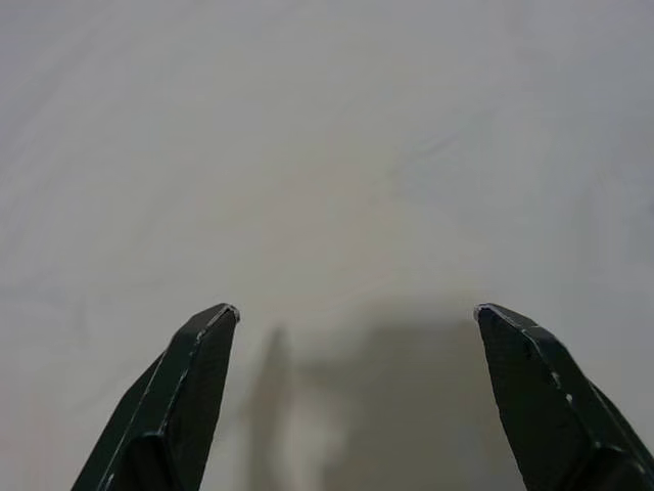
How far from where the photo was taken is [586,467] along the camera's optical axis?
0.07 metres

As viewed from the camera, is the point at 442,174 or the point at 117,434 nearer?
the point at 117,434

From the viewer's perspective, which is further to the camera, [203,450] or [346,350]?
[346,350]

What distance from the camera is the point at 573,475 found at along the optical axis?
69mm

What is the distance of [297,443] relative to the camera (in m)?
0.14

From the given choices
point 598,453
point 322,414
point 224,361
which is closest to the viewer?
point 598,453

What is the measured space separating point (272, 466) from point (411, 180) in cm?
12.4

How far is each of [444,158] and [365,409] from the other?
110 millimetres

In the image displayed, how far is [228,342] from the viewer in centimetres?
10.4

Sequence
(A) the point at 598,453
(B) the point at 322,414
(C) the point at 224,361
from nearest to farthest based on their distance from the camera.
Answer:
1. (A) the point at 598,453
2. (C) the point at 224,361
3. (B) the point at 322,414

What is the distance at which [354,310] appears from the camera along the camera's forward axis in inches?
6.19

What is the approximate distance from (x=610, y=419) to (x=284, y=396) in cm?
10.6

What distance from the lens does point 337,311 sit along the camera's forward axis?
0.523 feet

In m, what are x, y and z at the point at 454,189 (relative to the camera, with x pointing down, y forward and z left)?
(-0.023, 0.172, -0.051)

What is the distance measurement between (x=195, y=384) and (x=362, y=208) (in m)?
0.12

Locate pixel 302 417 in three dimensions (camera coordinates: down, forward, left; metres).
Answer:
(0.060, 0.145, 0.010)

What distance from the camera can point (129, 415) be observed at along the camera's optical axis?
0.07m

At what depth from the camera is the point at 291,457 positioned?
13.9 centimetres

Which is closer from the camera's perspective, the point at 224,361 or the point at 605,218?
the point at 224,361

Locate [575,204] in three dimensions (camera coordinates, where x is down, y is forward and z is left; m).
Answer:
(-0.015, 0.153, -0.090)

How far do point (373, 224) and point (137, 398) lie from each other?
12.2 centimetres

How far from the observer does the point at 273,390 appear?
0.503ft
